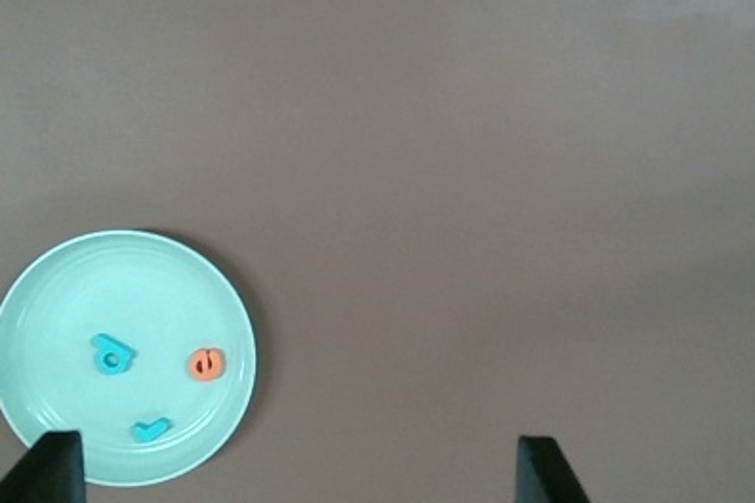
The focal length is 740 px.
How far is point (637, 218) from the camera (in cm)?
58.5
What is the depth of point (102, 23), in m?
0.554
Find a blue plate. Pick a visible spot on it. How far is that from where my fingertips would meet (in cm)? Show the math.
Where the fingertips would meet: at (306, 452), depth ≈ 16.4 cm
Blue plate: at (124, 334), depth ≈ 57.1 cm
Ahead = object depth − fingertip depth = 57.1 − 16.4 = 40.7 cm
Right of the fingertips ≈ -16.8 cm
Down from the fingertips ≈ 5.7 cm
Total distance = √(ahead² + right² + down²) = √(40.7² + (-16.8)² + 5.7²) = 44.4 cm
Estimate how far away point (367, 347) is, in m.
0.584
